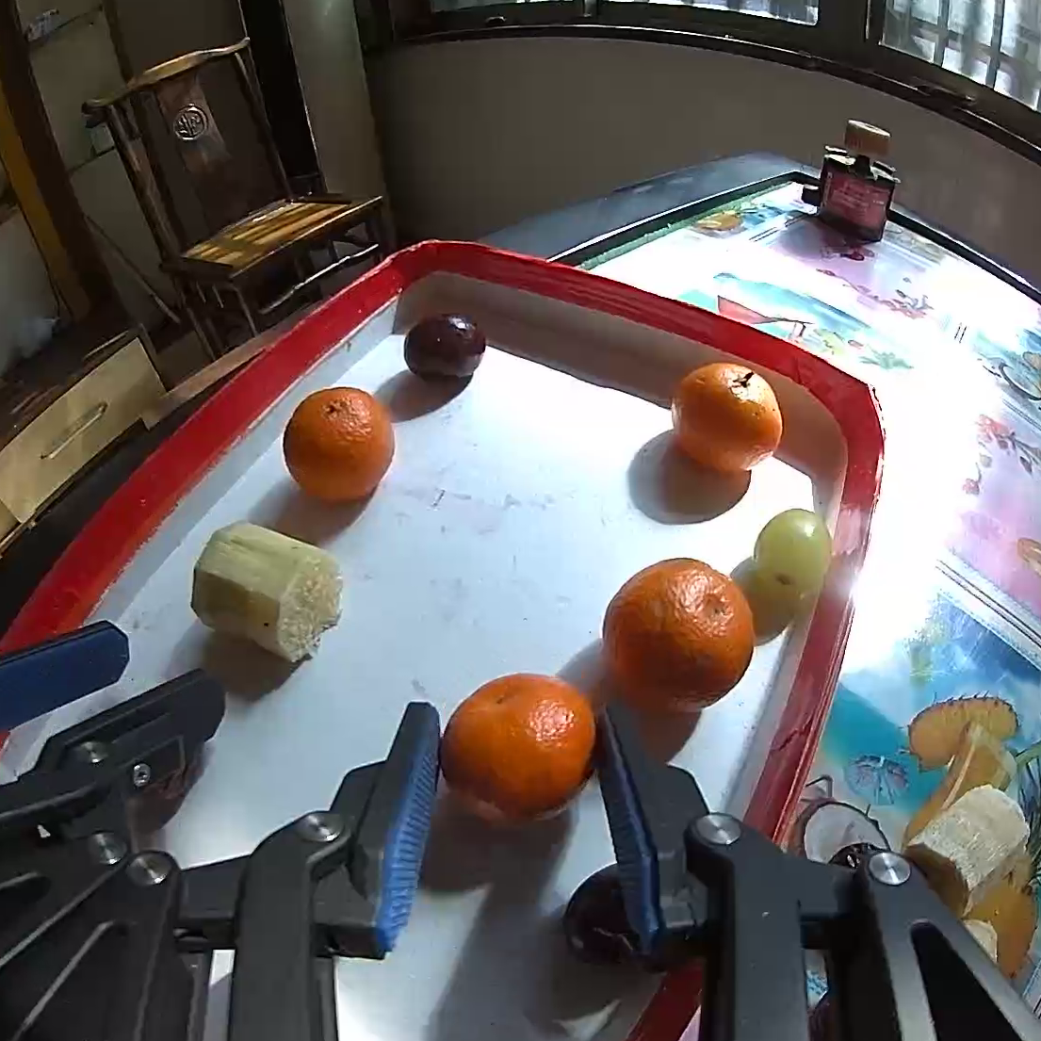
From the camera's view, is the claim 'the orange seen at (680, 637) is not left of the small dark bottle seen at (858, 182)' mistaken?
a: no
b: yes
b
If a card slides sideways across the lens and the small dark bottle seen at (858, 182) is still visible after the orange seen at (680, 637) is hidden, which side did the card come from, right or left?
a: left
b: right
a
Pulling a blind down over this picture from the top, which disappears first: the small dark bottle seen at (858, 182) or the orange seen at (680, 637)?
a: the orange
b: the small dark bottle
b
